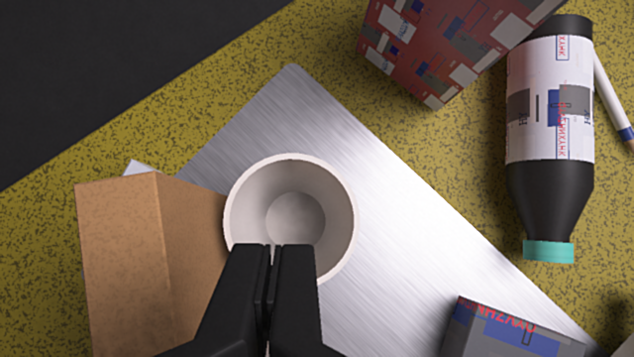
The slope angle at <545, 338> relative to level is 0°.
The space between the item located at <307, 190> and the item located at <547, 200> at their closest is 122 mm.
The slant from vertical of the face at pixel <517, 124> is 15°.
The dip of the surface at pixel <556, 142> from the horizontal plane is 21°.
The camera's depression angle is 83°.
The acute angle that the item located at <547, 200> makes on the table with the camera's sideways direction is 86°.
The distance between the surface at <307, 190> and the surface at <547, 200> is 157 mm.
